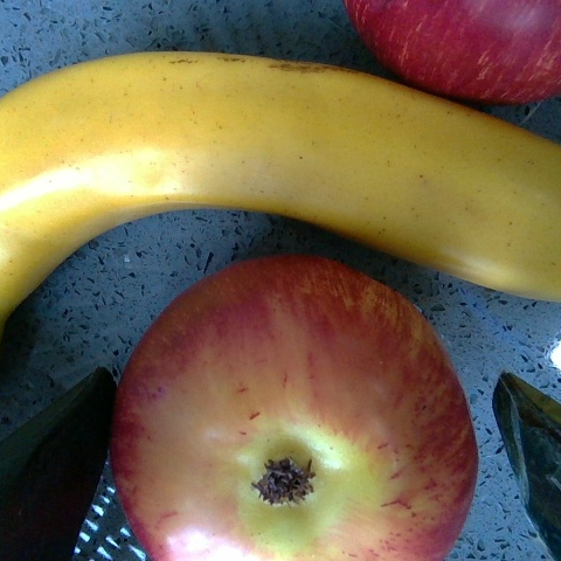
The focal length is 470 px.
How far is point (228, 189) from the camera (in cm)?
10.2
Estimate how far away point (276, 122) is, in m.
0.10
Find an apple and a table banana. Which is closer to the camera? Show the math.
Apple: at (293, 417), depth ~ 7.1 cm
Table banana: at (98, 145), depth ~ 10.1 cm
Comparison: 7.1 < 10.1
Closer to the camera: apple
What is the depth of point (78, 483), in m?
0.08
